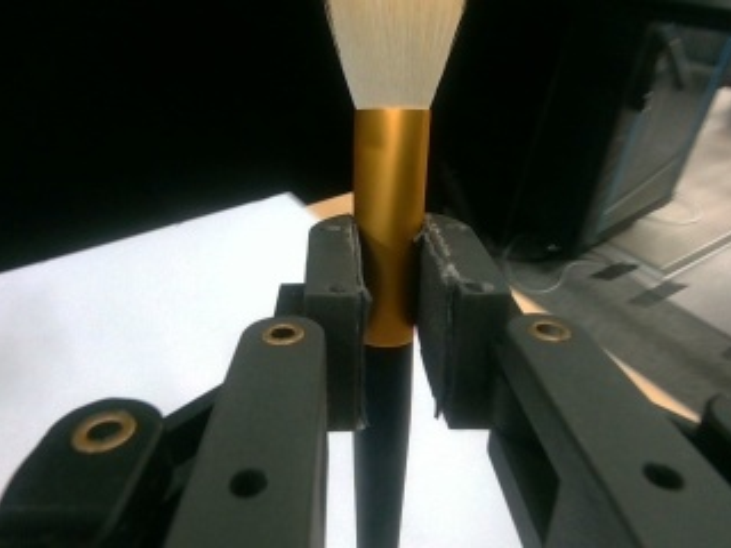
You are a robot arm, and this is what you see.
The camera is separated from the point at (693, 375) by 131 centimeters.
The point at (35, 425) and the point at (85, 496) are 32 centimeters apart.
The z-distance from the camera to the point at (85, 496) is 5 centimeters.
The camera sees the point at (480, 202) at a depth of 146 centimeters.
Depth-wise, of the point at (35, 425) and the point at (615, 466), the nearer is the point at (615, 466).
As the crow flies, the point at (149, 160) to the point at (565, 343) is 95 centimeters.
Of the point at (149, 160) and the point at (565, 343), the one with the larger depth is the point at (149, 160).
